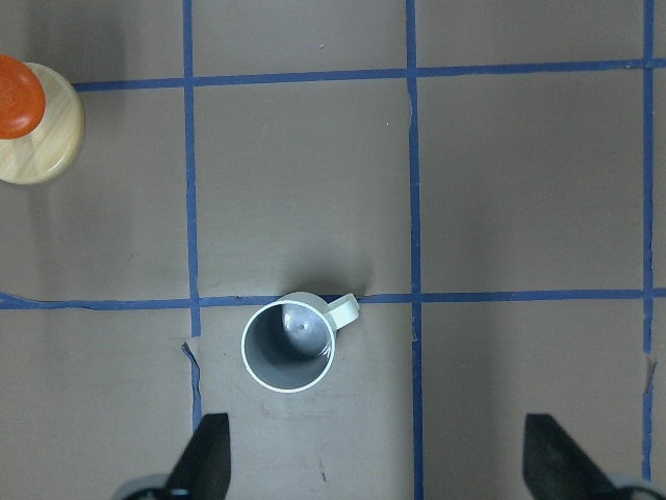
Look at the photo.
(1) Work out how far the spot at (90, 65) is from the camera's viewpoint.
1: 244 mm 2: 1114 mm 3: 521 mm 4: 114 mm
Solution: 3
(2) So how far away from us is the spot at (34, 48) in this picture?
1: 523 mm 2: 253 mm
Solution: 1
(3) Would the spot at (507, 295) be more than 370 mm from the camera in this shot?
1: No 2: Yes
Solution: 2
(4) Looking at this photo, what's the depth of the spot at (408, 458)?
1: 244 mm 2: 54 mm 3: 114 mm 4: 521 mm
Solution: 4
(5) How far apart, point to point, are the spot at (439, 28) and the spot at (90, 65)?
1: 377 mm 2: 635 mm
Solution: 1
